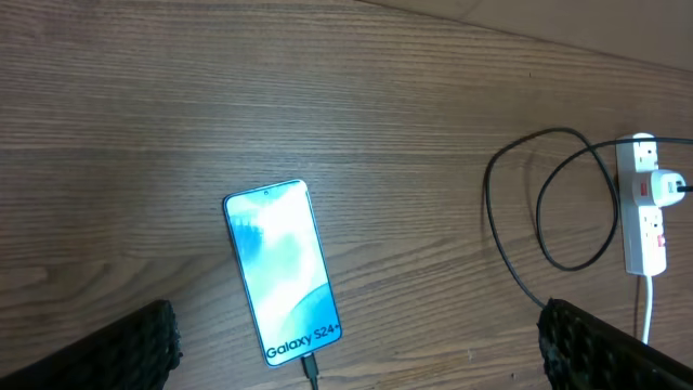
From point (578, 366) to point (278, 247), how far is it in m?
0.270

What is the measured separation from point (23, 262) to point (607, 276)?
66.3 cm

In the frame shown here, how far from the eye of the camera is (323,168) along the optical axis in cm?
34.5

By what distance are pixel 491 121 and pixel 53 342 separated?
0.473 metres

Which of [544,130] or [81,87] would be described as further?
[544,130]

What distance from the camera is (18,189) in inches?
10.05

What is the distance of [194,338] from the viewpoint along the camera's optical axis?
89mm

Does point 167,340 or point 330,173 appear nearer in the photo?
point 167,340

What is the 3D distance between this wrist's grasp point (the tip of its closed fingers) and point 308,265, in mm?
235

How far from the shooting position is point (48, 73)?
26.5 cm

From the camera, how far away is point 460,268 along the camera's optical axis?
0.402 m

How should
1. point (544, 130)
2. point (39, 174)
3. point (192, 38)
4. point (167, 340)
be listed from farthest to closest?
point (544, 130) → point (192, 38) → point (39, 174) → point (167, 340)

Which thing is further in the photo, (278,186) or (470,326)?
(470,326)

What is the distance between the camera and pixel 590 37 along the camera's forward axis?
18.50 inches

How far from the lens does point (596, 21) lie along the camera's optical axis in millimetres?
429

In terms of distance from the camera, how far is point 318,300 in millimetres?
328

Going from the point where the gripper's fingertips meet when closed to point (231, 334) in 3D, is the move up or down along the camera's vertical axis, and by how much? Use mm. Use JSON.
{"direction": "down", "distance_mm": 87}

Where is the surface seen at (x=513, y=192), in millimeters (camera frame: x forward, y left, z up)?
(438, -208, 4)

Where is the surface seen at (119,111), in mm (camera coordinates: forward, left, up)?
(282, 184, 68)

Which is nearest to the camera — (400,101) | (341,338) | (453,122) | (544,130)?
(341,338)

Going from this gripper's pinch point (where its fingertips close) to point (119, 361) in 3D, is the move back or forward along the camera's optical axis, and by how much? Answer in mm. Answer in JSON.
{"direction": "back", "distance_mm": 34}

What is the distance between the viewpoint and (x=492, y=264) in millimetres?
420

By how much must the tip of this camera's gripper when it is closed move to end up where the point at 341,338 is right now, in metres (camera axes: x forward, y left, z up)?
(0.249, 0.005, -0.106)

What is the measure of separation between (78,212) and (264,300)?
161 mm

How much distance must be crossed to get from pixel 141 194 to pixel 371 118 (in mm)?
225

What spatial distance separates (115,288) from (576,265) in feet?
1.759

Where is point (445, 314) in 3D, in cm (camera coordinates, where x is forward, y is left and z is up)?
(39.2, -10.9, -13.3)
